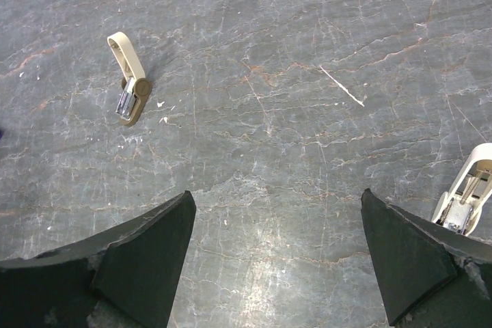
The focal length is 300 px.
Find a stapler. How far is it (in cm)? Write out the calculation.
Pixel: (135, 85)
Edges: (126, 35), (136, 121)
Size in pixels = √((136 - 126)² + (121 - 35)²) = 87 px
Physical size ≈ 10.3 cm
Depth = focal length × physical size / size in pixels = 300 × 10.3 / 87 = 35.5 cm
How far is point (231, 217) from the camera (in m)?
0.31
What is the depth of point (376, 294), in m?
0.25
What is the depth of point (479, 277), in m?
0.06
